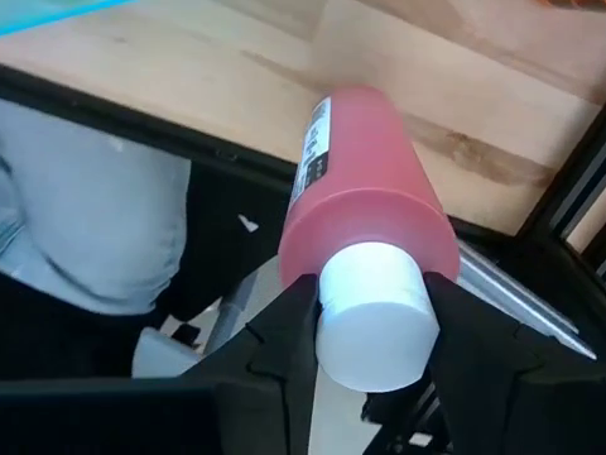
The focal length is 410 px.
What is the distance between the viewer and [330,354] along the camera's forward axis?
9.1 centimetres

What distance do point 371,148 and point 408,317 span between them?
6.2cm

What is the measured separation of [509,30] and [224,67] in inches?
6.14

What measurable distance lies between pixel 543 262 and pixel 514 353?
0.21 meters

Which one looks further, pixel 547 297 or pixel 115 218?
pixel 115 218

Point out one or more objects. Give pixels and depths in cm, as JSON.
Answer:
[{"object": "pink paint bottle", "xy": [365, 190], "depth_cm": 10.2}]

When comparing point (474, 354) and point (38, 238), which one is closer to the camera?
point (474, 354)

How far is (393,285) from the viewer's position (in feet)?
0.29

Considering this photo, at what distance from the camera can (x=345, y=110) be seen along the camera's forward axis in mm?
172

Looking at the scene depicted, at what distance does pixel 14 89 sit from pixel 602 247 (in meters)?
0.38

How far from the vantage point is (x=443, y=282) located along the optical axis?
3.78 inches

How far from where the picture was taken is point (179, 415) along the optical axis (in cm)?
3.7

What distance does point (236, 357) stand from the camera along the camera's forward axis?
0.07 meters

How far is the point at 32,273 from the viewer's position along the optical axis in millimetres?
457

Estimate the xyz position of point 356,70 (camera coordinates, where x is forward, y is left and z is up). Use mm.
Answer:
(226, -30, 87)

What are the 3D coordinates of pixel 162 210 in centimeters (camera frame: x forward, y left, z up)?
(47.3, 15.5, 1.9)

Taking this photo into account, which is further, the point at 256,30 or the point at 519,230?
the point at 519,230

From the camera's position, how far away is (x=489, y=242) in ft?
0.90
